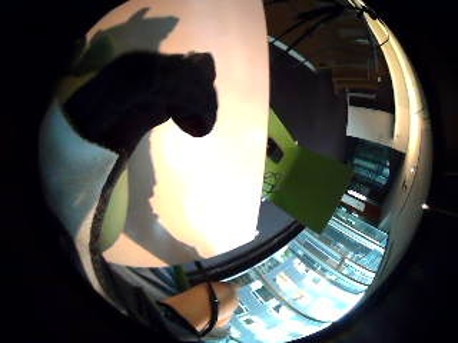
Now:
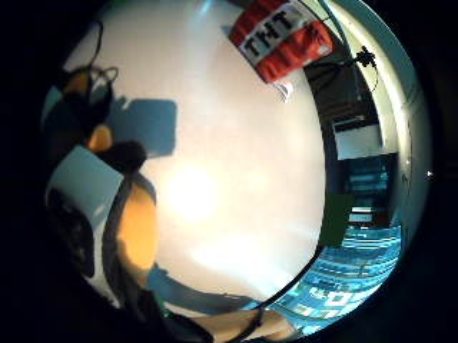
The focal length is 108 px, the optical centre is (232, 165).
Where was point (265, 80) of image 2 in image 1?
out of view
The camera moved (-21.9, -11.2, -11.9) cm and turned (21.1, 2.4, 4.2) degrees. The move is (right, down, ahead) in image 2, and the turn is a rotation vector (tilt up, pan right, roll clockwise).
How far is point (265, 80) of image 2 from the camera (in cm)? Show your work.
Match in image 1: out of view, so can't triangulate
Depth by eye ≈ 12.5 cm
